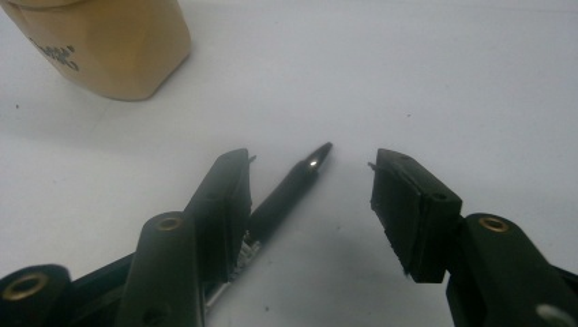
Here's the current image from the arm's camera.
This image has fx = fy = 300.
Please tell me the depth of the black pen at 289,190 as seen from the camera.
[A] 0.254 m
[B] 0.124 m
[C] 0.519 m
B
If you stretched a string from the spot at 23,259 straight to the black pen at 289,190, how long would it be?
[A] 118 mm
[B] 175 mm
A
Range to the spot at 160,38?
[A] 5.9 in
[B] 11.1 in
A
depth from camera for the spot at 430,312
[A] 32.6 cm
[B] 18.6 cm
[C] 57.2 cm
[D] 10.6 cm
D
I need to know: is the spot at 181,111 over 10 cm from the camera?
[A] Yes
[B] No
A
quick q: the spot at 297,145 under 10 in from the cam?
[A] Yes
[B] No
A
